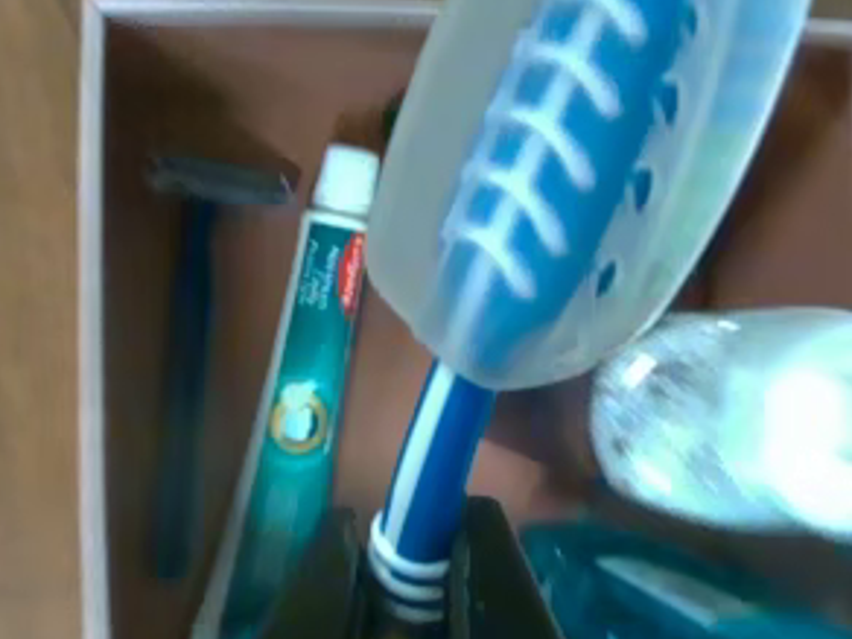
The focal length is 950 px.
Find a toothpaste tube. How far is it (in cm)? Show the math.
Location: (284, 491)
Endpoints: (260, 399), (339, 420)
Apparent size = √((339 − 260)² + (420 − 399)²) = 82 px
Physical size ≈ 2.3 cm
Depth = focal length × physical size ÷ apparent size = 950 × 2.3 ÷ 82 = 26.6 cm
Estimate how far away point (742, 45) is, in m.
0.07
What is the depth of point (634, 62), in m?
0.07
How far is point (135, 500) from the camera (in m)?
0.26
